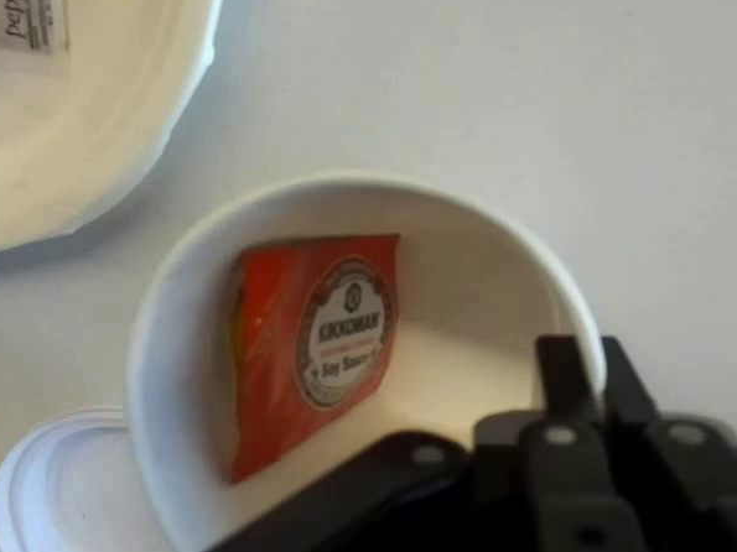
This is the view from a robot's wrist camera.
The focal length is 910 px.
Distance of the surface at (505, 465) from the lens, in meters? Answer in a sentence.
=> It's 0.127 meters away.
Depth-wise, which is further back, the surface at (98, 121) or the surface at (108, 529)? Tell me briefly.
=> The surface at (108, 529), I'd say.
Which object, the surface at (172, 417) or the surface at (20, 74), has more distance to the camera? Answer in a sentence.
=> It's the surface at (20, 74).
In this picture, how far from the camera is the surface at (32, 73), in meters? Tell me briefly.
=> Roughly 0.287 meters.
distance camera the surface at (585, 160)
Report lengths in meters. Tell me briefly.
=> 0.268 meters or so.
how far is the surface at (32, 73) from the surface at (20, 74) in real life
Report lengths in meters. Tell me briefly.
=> Close to 0.004 meters.
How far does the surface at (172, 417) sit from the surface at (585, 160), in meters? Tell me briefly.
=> Close to 0.149 meters.
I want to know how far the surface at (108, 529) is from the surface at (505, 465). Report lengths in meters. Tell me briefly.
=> ~0.240 meters
